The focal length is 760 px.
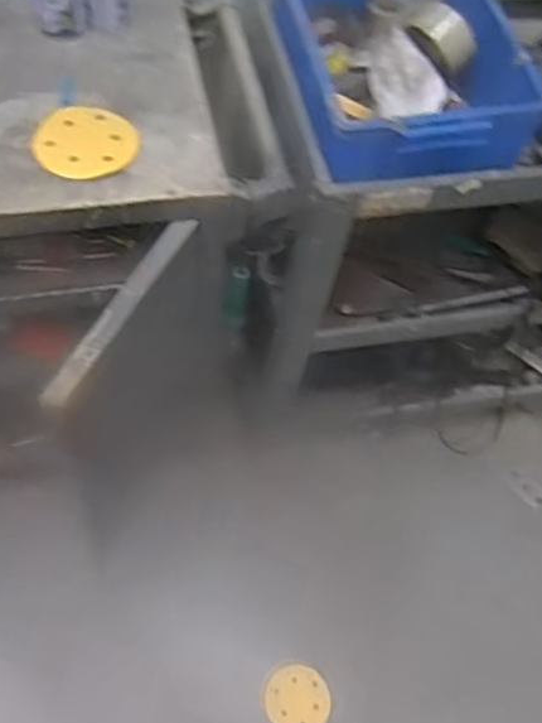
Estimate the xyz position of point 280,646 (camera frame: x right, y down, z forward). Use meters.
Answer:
(0.019, 0.565, 1.491)

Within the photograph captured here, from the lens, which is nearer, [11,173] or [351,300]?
[11,173]

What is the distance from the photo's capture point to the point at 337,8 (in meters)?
1.063

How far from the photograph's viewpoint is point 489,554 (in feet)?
5.264

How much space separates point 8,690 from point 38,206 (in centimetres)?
98.2

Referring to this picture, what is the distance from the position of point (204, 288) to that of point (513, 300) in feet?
1.813

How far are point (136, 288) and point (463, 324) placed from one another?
0.661m

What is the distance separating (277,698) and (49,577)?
48.9 cm

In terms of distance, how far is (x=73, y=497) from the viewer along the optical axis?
145.7cm

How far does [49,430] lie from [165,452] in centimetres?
22.3

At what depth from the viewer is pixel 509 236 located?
1311 mm

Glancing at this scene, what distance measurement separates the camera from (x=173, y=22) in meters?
1.058

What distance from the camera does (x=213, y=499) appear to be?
1500mm

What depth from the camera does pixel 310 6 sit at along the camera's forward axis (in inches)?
41.71

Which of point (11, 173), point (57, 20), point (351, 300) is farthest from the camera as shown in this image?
point (351, 300)

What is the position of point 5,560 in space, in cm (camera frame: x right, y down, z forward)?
(-50.7, 38.0, 143.3)

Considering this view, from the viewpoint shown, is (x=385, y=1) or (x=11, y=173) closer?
(x=11, y=173)

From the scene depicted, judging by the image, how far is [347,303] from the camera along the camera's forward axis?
1.264m

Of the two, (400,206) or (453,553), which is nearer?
(400,206)

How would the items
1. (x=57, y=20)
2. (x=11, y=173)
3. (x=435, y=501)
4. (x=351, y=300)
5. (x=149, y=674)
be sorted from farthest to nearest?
(x=435, y=501), (x=149, y=674), (x=351, y=300), (x=57, y=20), (x=11, y=173)

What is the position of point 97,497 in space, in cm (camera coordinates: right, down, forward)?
(-33.7, 26.5, 146.6)

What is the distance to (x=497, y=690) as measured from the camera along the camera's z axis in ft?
4.843

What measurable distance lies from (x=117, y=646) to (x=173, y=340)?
1.983ft
